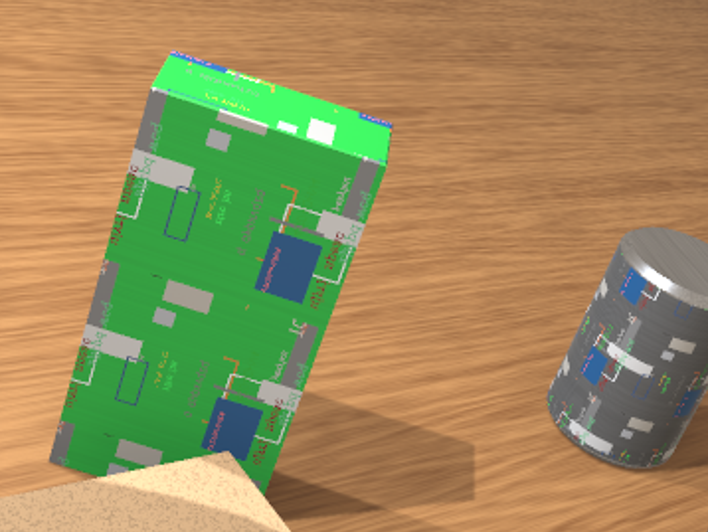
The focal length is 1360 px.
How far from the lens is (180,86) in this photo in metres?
0.505

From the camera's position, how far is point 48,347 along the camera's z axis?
0.651 meters

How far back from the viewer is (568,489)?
0.687 metres

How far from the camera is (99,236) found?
748mm

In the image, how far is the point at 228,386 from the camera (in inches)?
21.94

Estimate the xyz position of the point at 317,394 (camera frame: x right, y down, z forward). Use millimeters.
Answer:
(-18, 65, 688)

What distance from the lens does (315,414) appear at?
2.208 feet

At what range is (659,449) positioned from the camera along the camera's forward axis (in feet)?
2.343

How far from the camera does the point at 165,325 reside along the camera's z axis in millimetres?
545

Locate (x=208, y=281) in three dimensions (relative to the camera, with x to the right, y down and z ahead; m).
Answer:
(-0.057, 0.006, 0.534)

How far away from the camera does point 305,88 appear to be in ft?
3.321

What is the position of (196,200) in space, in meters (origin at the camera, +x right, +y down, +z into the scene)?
(-0.060, -0.025, 0.517)
